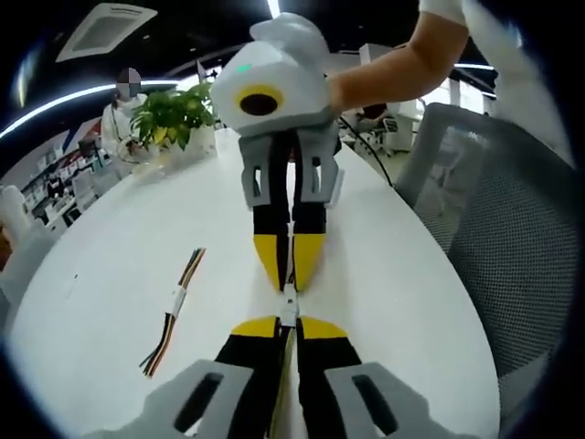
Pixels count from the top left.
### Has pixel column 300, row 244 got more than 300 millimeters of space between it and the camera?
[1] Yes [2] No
[2]

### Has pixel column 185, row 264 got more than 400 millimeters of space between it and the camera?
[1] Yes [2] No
[2]

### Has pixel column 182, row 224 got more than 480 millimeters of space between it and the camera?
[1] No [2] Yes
[1]

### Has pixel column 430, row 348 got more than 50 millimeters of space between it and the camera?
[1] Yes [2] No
[1]

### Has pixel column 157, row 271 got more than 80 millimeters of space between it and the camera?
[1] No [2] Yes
[2]

